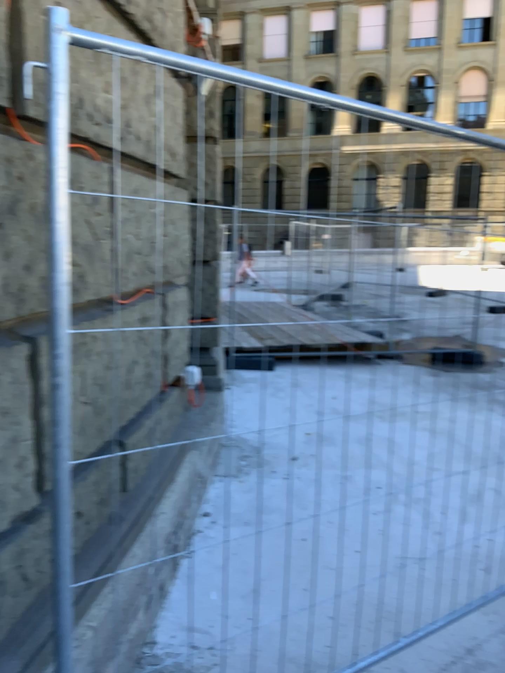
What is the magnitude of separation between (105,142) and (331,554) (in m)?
2.33

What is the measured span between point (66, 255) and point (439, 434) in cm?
418

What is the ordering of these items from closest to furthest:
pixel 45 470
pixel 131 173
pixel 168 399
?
1. pixel 45 470
2. pixel 131 173
3. pixel 168 399

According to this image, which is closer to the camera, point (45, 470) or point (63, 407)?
point (63, 407)

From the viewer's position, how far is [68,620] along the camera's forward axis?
132 cm

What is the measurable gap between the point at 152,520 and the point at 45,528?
948mm

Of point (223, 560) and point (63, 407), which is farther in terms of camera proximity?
point (223, 560)

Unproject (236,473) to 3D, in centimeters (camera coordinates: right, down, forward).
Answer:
(-12, 96, 394)

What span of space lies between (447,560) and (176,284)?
2034 mm

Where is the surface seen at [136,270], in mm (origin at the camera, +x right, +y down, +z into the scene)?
(-472, -257, 2289)

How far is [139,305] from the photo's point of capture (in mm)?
2365

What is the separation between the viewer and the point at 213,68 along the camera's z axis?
51.8 inches

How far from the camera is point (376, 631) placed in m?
2.47

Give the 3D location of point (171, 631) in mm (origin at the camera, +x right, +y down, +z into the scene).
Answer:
(-347, 1247, 2383)

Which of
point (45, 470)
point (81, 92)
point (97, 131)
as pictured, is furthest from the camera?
point (97, 131)

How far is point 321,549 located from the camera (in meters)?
3.08

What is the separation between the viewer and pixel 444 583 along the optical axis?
2812mm

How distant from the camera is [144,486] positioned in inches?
99.5

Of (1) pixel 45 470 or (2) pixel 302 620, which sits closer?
(1) pixel 45 470

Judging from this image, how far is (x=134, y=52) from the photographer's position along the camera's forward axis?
45.6 inches

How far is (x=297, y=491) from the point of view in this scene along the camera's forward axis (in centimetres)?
372

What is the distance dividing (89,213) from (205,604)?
1.81 meters

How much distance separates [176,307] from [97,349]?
1025mm
